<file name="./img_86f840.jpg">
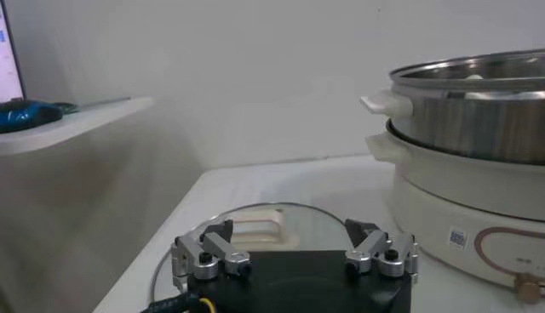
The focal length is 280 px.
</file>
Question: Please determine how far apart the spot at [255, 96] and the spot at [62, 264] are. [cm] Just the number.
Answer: 86.5

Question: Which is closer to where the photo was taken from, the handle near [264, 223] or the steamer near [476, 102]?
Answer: steamer

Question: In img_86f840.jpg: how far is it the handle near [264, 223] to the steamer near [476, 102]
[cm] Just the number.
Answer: 26.8

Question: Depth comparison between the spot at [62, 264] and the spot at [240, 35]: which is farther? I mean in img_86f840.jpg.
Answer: spot at [62, 264]

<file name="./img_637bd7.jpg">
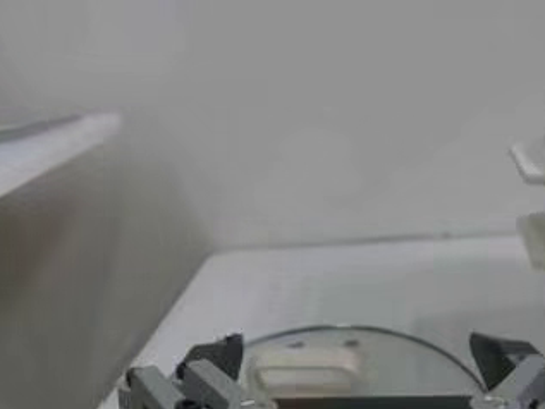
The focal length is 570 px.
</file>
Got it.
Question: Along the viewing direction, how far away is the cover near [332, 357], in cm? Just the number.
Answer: 40.6

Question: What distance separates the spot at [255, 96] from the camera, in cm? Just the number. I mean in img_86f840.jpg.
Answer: 68.2

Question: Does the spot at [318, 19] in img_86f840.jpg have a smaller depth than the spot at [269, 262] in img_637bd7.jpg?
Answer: yes

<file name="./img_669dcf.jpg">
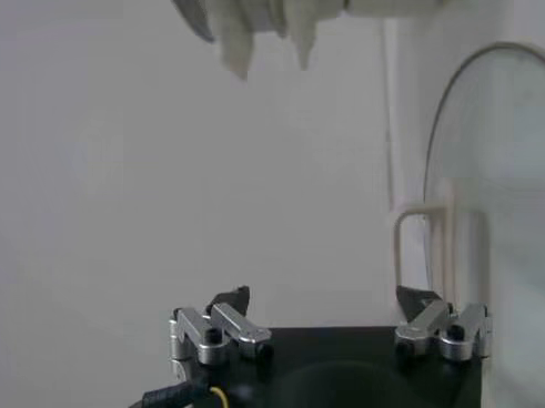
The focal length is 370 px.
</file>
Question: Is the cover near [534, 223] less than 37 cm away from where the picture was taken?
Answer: yes

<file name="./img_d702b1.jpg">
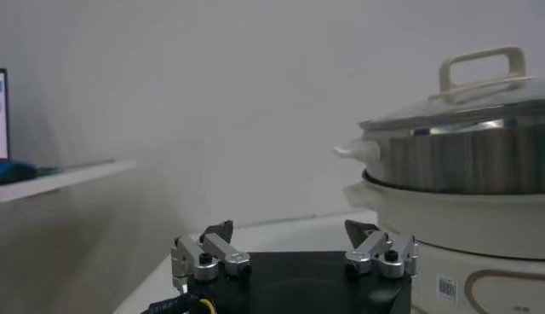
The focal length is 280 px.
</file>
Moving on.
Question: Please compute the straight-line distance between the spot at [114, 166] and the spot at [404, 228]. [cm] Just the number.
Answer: 51.9

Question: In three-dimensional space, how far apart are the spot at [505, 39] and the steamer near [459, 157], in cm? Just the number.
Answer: 58.0

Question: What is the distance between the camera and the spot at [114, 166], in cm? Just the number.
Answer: 54.9

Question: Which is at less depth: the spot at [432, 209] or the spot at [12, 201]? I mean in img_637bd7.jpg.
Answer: spot at [432, 209]

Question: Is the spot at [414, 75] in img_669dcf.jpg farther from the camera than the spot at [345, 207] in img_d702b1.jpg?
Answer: no

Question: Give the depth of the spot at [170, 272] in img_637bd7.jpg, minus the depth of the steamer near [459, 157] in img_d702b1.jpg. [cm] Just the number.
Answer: 60.4

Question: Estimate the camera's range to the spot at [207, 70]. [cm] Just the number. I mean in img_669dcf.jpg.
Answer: 64.2

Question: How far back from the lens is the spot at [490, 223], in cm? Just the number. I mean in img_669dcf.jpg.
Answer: 25.3

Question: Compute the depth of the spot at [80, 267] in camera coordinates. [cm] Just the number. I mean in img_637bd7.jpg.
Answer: 87.2

